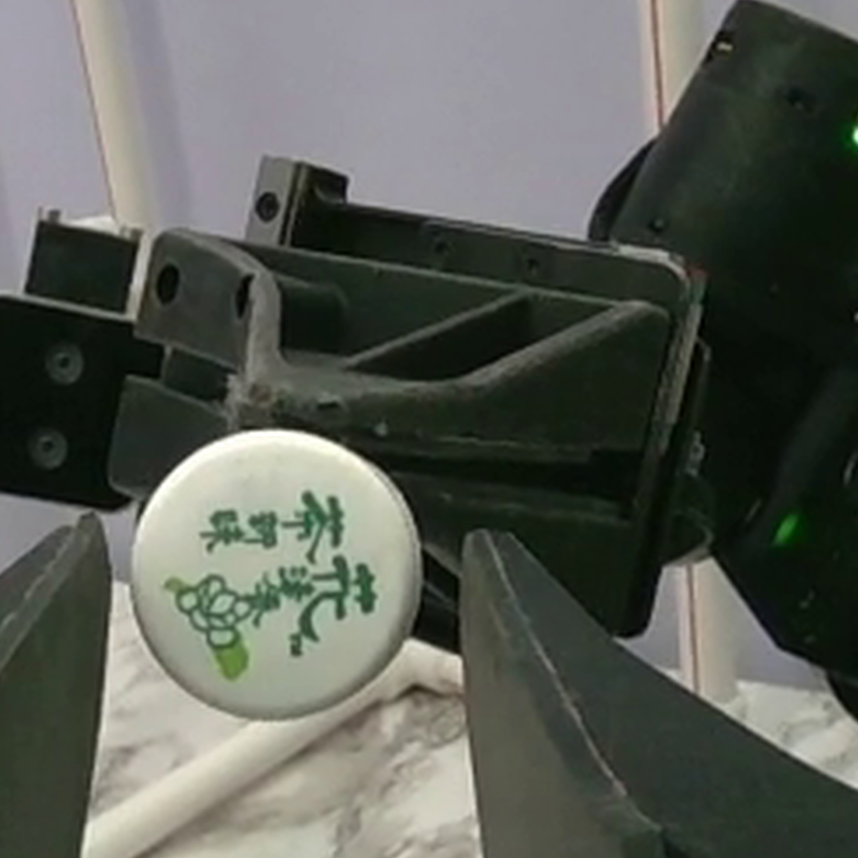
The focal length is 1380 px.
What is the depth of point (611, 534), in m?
0.197
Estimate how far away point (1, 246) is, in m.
0.952
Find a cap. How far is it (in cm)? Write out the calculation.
Location: (274, 558)
Edge pixels: (134, 574), (421, 574)
Size in the image = 421 - 134 = 287 px
Physical size ~ 2.9 cm
Depth = focal length * physical size / size in the image = 1380 * 2.9 / 287 = 13.9 cm
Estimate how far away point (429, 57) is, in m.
0.769
